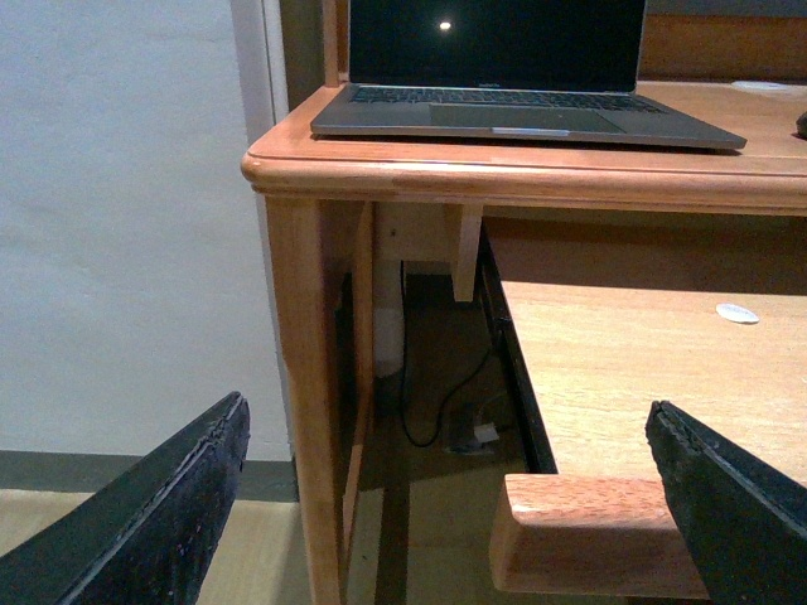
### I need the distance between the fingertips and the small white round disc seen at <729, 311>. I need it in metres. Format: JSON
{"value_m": 0.310}

